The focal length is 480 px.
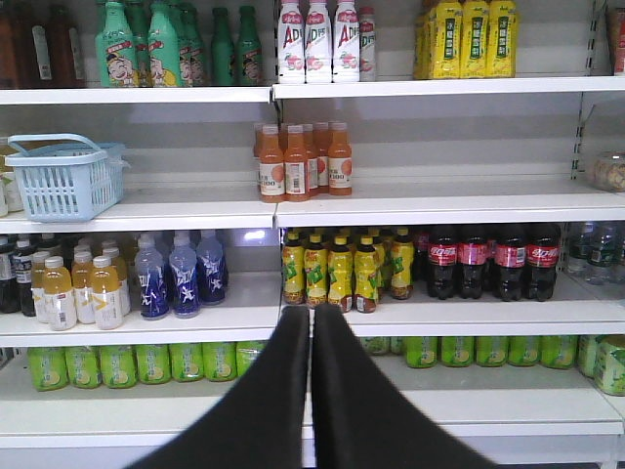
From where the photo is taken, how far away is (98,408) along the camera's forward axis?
1351mm

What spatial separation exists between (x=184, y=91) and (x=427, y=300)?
0.729 meters

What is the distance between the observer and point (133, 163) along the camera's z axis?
4.867 ft

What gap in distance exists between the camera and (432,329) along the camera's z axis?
3.444 feet

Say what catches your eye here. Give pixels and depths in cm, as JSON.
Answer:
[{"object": "coke", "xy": [508, 259], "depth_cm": 107.6}, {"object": "basket", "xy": [63, 191], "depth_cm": 110.5}]

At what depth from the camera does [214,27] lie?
1.073 m

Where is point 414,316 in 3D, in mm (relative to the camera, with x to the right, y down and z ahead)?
(231, 211, 1075)

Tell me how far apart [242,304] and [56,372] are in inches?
27.49

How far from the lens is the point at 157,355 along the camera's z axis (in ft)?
4.689

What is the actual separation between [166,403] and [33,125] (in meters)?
0.904

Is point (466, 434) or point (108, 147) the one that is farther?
point (108, 147)

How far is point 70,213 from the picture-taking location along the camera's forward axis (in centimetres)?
112.5

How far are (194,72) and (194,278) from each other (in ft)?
1.811

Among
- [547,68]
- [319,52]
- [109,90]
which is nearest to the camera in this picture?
[319,52]

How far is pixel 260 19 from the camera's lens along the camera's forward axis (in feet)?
3.692

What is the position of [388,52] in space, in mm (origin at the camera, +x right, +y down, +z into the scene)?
(189, -410, 1173)

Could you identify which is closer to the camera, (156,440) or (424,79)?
(424,79)

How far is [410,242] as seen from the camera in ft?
3.659
